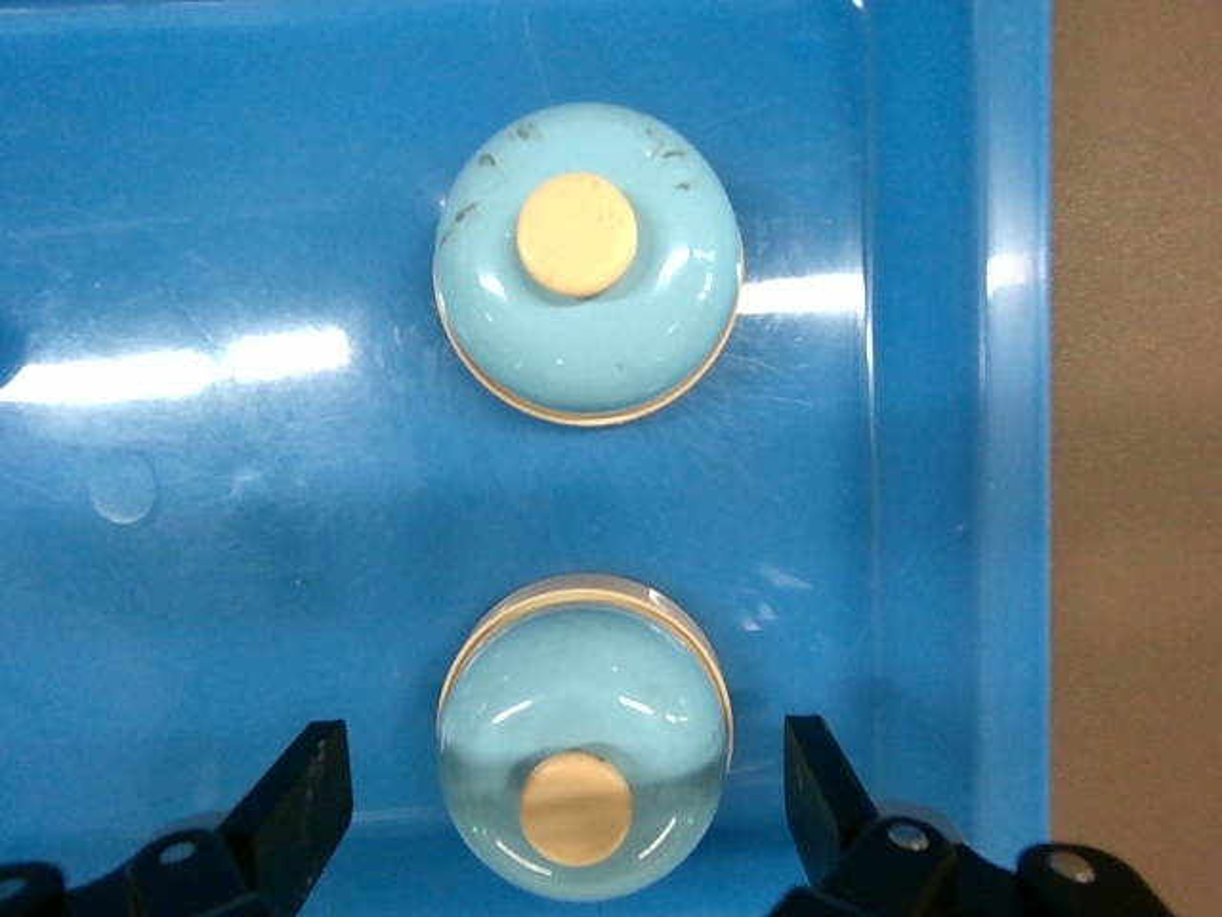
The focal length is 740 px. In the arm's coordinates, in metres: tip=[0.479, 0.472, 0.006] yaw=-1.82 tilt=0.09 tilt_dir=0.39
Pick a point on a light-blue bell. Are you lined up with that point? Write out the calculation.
Light-blue bell: at (583, 738)
Spot straight below the gripper: (567, 730)
Gap right in the image ≈ 0.006 m
Gap up in the image ≈ 0.012 m
Image right, in the arm's axes = (cos(yaw), sin(yaw)) = (cos(-1.82), sin(-1.82)) = (-0.247, -0.969)
Image up, in the arm's axes = (-sin(yaw), cos(yaw)) = (0.969, -0.247)
Move = gap right × image right + gap up × image up = 0.006 × (-0.247, -0.969) + 0.012 × (0.969, -0.247) = (0.010, -0.009) m
Goal = tip + move = (0.479, 0.472) + (0.010, -0.009) = (0.489, 0.463) m
Length of the move = √(0.010² + (-0.009)²) = 0.013 m
Lined up (within 0.02 m)? 0.013 < 0.02, so yes
